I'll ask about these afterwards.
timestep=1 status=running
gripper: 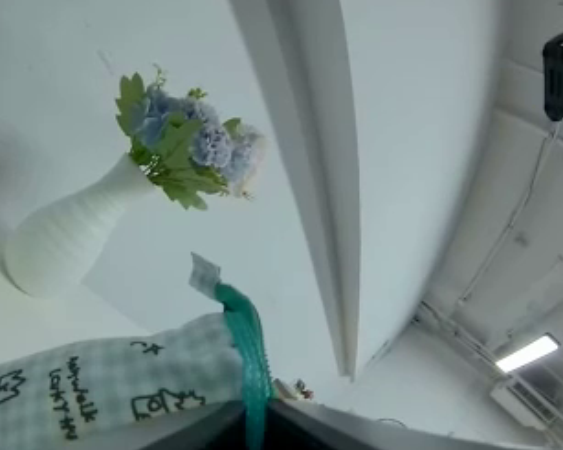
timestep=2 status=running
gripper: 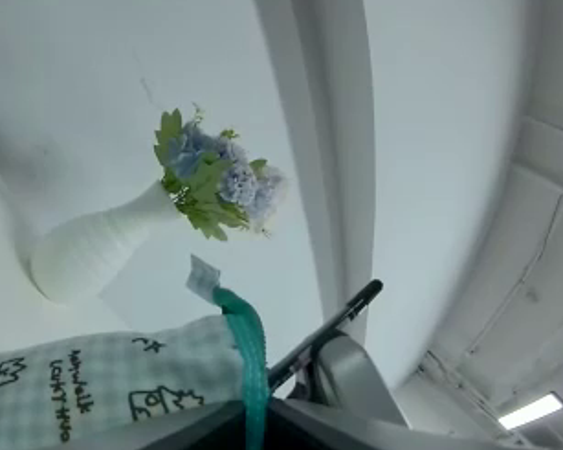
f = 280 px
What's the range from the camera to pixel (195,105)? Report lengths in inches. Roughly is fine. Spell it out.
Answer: twenty-two inches
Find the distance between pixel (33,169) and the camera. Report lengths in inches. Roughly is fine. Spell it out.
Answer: sixteen inches
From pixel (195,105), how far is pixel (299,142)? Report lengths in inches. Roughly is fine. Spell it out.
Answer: twelve inches
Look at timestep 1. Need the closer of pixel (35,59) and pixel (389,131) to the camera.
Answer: pixel (35,59)
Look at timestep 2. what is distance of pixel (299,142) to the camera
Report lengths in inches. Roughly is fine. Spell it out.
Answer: thirty inches
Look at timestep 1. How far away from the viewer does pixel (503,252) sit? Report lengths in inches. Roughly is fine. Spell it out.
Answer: one hundred three inches
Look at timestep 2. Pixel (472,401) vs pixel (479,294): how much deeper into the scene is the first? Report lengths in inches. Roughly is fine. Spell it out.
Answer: twenty-seven inches
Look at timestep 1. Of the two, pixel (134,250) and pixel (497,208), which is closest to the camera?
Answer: pixel (134,250)
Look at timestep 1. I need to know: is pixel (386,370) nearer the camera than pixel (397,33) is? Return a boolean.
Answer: false
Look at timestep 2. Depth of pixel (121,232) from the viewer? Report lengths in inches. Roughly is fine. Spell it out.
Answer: twelve inches
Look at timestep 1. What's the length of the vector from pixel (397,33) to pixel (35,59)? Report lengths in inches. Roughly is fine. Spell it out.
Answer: thirty-two inches
